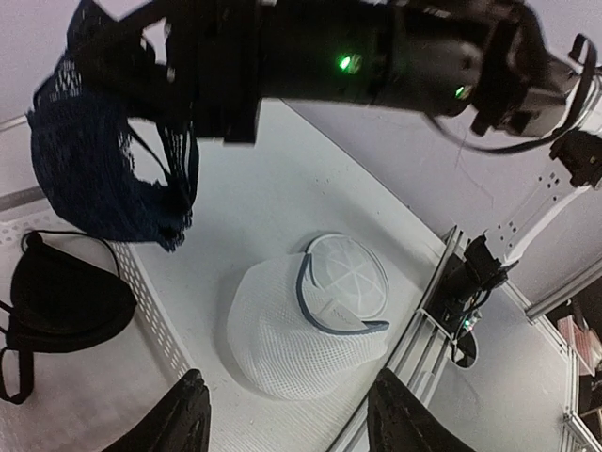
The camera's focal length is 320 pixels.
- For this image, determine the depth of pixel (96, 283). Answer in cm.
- Approx. 29.6 cm
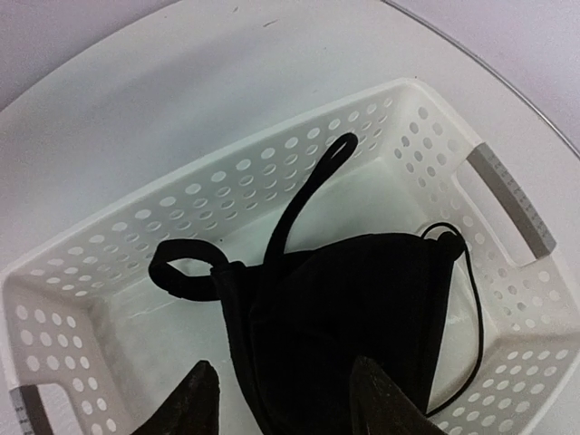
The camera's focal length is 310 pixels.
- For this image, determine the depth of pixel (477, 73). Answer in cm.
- Approx. 31.8 cm
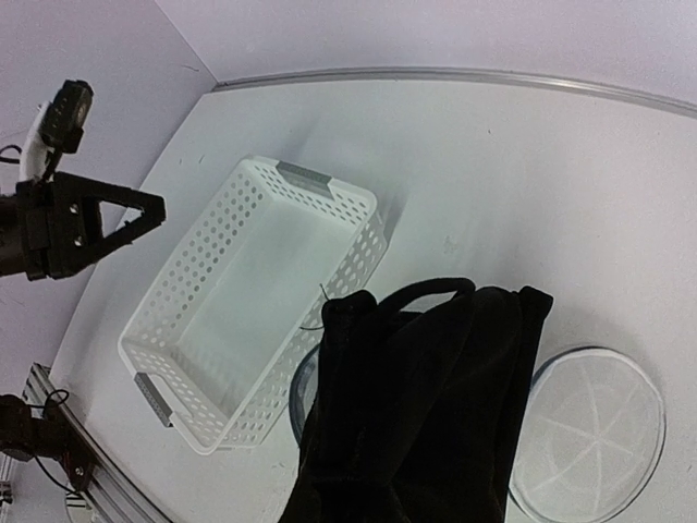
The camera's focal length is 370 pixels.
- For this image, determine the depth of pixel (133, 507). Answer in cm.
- Approx. 36.7 cm
